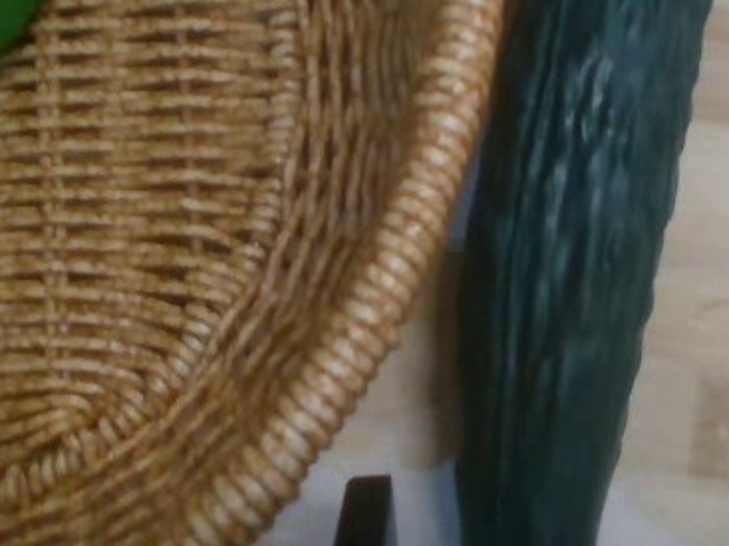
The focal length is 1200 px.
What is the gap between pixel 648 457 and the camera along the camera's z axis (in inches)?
8.63

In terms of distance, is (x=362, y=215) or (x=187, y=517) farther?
(x=362, y=215)

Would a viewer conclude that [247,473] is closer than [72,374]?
Yes

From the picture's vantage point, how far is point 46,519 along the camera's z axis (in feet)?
0.75

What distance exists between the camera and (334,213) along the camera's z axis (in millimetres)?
231

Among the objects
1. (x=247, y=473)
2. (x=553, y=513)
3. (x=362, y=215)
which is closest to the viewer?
(x=247, y=473)

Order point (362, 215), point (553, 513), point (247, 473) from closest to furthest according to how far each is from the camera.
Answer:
point (247, 473) < point (553, 513) < point (362, 215)

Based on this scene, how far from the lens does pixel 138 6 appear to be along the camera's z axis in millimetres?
250

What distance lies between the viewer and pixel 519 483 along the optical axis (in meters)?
0.20

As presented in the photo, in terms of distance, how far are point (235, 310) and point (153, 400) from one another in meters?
0.02

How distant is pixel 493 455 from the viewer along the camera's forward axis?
0.651ft

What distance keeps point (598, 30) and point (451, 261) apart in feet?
0.18

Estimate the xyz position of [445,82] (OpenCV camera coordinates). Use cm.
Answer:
(1.1, -2.6, 16.4)

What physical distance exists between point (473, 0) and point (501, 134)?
4.4cm

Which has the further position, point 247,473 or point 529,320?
point 529,320

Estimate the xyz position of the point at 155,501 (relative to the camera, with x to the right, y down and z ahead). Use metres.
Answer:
(-0.038, 0.042, 0.224)

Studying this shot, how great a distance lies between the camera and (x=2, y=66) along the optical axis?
0.825 ft

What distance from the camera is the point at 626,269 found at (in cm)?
19.9

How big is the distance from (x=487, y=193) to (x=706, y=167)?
0.05 meters

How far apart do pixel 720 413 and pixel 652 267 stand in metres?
0.04

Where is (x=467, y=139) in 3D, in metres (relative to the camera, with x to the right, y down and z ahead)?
(0.014, -0.018, 0.164)

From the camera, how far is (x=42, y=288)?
0.791 ft
